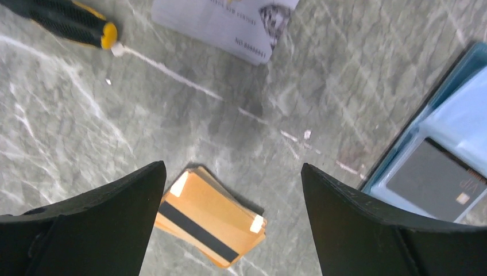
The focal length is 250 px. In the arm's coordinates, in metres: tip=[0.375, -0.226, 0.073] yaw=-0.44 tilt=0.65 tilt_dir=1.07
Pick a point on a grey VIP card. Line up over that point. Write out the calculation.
Grey VIP card: pixel (433, 180)
Spot straight below the gripper: (232, 143)
Offset right in the image ≈ 0.176 m
Offset up in the image ≈ -0.031 m
Image right, in the arm's axes = (cos(yaw), sin(yaw)) = (cos(-0.44), sin(-0.44)) = (0.905, -0.426)
Image up, in the arm's axes = (-sin(yaw), cos(yaw)) = (0.426, 0.905)
Move = offset right × image right + offset up × image up = 0.176 × (0.905, -0.426) + (-0.031) × (0.426, 0.905) = (0.146, -0.103) m
Target = tip + move = (0.375, -0.226) + (0.146, -0.103) = (0.521, -0.329) m
Length of the move = √(0.146² + (-0.103)²) = 0.179 m
Lined up before the move (within 0.02 m)? 0.179 ≥ 0.02, so no
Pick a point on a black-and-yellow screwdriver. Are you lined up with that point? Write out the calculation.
Black-and-yellow screwdriver: pixel (68, 18)
Spot straight below the gripper: (232, 143)
Offset right in the image ≈ -0.102 m
Offset up in the image ≈ 0.087 m
Image right, in the arm's axes = (cos(yaw), sin(yaw)) = (cos(-0.44), sin(-0.44)) = (0.905, -0.426)
Image up, in the arm's axes = (-sin(yaw), cos(yaw)) = (0.426, 0.905)
Move = offset right × image right + offset up × image up = -0.102 × (0.905, -0.426) + 0.087 × (0.426, 0.905) = (-0.055, 0.122) m
Target = tip + move = (0.375, -0.226) + (-0.055, 0.122) = (0.320, -0.104) m
Length of the move = √((-0.055)² + 0.122²) = 0.134 m
Lined up (within 0.02 m)? 0.134 ≥ 0.02, so no
